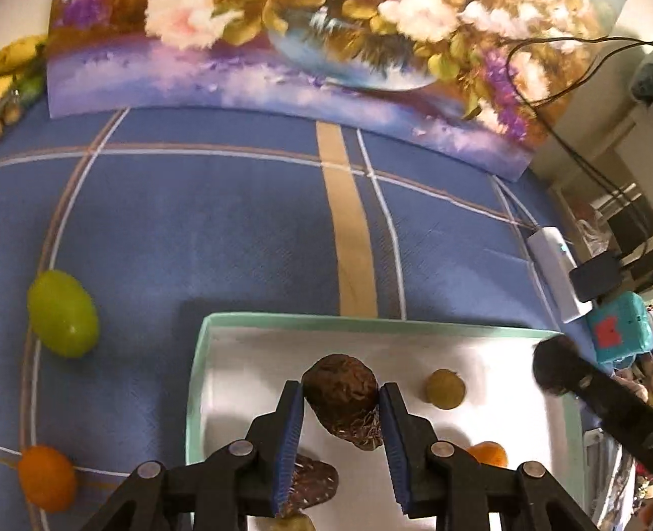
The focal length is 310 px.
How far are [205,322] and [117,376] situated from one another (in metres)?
0.063

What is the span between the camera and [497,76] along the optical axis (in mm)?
253

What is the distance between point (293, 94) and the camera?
0.848 feet

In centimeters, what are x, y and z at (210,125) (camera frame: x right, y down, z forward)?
(-10.0, -12.4, 23.6)

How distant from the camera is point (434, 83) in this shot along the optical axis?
0.861 feet

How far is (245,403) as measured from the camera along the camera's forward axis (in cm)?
14.2

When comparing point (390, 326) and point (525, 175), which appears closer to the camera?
point (390, 326)

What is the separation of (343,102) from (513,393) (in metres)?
0.300

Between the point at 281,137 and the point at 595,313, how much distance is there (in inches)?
16.79

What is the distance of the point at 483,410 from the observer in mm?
182

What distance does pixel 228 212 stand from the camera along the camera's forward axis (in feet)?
0.635

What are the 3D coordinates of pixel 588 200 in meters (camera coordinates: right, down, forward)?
(0.504, -0.150, 0.432)

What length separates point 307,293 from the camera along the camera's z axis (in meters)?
0.182

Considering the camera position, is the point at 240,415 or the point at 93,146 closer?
the point at 240,415

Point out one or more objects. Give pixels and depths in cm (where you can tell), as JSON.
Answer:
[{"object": "flower painting", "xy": [281, 29]}, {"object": "wrinkled brown fruit", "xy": [343, 392], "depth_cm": 10.8}, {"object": "orange fruit", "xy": [47, 478]}, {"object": "green fruit", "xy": [63, 314]}]

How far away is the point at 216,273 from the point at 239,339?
1.70 inches

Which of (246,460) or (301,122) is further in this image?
(301,122)

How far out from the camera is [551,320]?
0.260 metres
